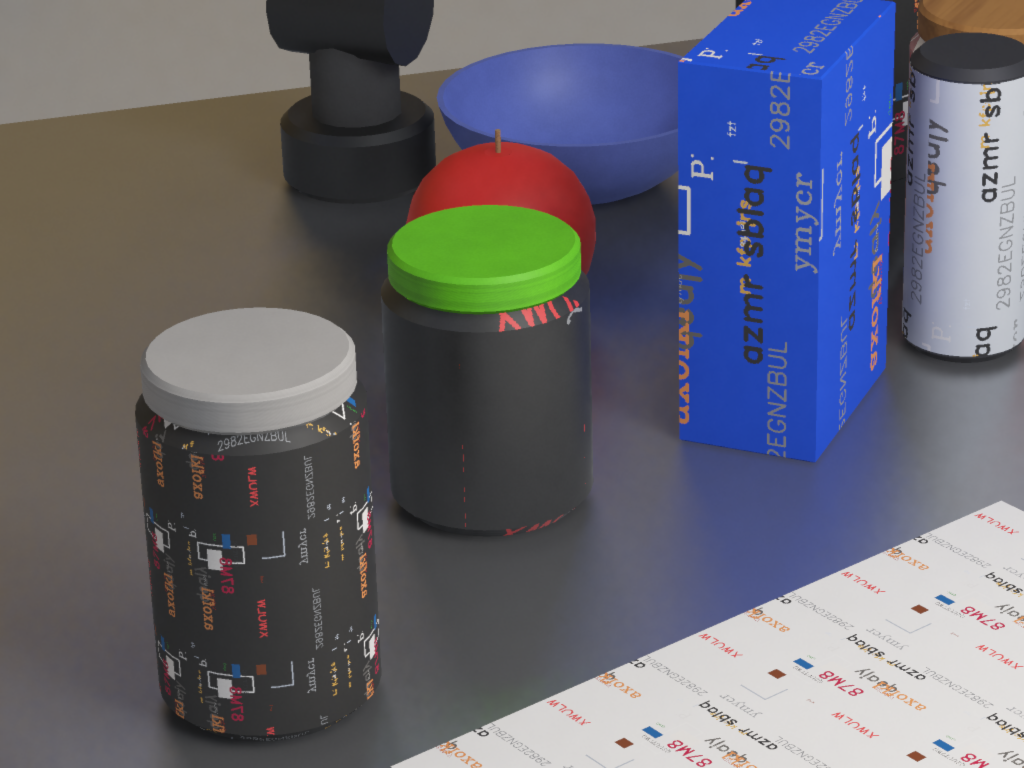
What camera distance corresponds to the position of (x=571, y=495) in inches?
48.69

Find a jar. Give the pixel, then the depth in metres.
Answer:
(259, 522), 1.061 metres

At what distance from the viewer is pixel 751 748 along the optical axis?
109.2 cm

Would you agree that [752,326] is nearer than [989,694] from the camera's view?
No

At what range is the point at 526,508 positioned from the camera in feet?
4.02

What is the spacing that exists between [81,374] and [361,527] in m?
0.32

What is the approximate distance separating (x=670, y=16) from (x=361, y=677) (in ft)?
8.54

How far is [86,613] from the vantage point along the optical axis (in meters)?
1.19

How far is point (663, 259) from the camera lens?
1469 millimetres

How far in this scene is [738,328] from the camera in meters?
1.27

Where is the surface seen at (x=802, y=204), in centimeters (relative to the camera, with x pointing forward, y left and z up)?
(123.5, -11.3, 7.0)

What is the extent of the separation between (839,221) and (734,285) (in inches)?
1.92

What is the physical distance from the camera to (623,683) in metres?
1.13

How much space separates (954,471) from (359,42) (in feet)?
1.30

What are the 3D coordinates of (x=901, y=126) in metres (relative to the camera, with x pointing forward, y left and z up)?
(1.535, -0.189, 0.125)

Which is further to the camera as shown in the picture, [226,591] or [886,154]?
[886,154]

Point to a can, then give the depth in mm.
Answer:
(965, 198), 1324 mm

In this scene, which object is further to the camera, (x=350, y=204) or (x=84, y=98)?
(x=84, y=98)

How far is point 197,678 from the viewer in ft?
3.59
